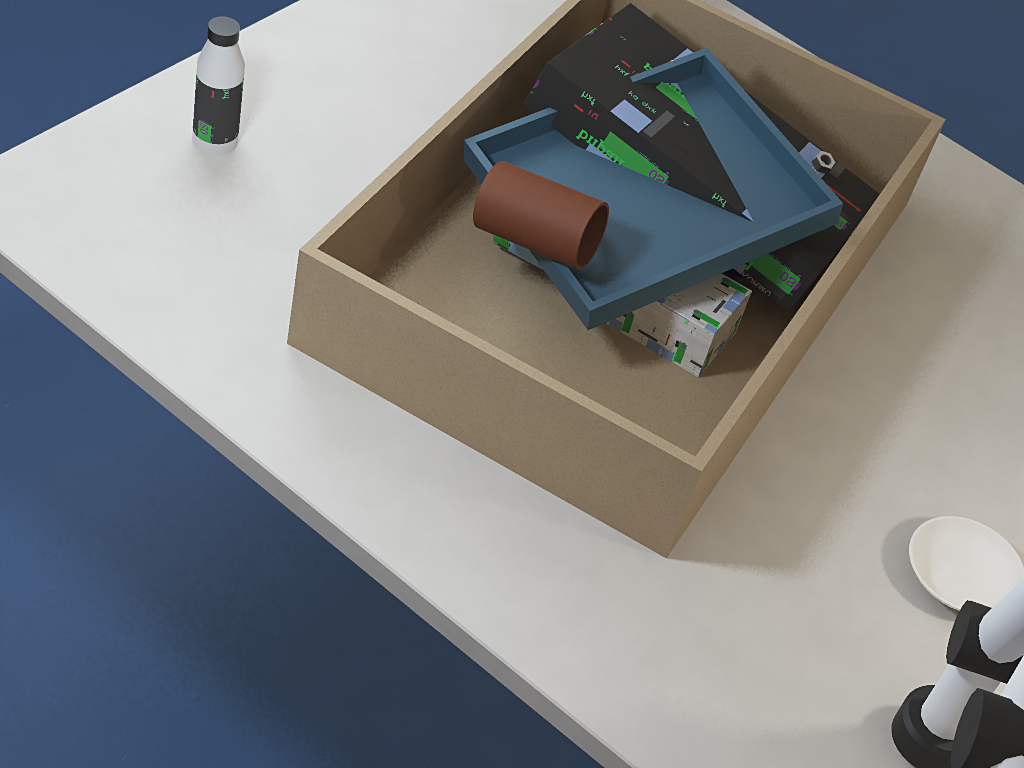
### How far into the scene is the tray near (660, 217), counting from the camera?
5.7 ft

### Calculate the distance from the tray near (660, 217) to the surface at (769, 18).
5.5 ft

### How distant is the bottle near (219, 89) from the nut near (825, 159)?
2.0 ft

